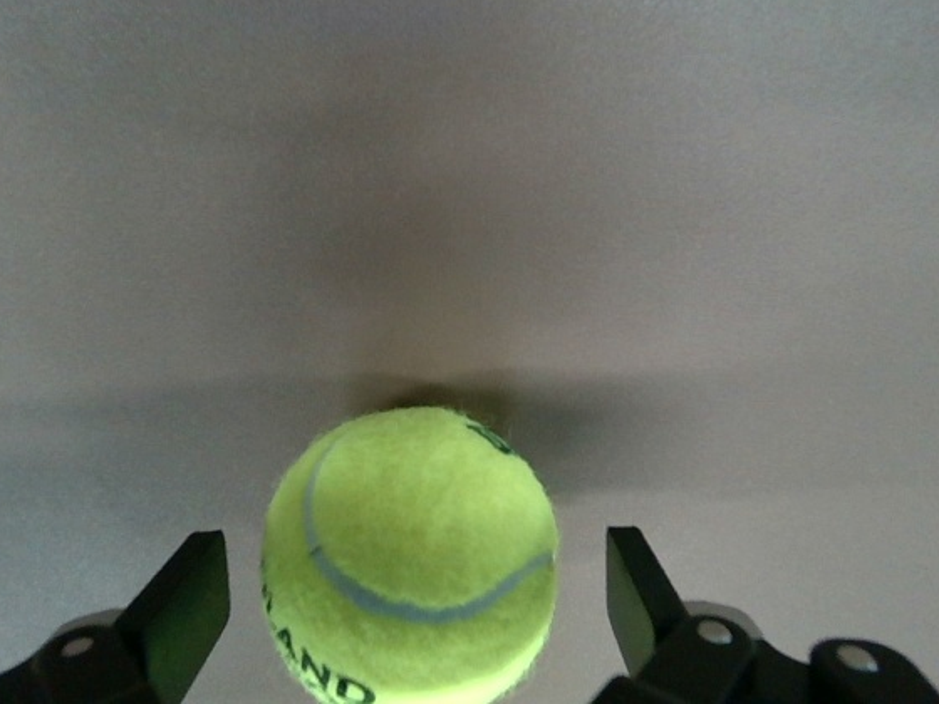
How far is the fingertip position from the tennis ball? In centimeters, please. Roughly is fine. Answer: Measured from the fingertips, the tennis ball is 4cm away.
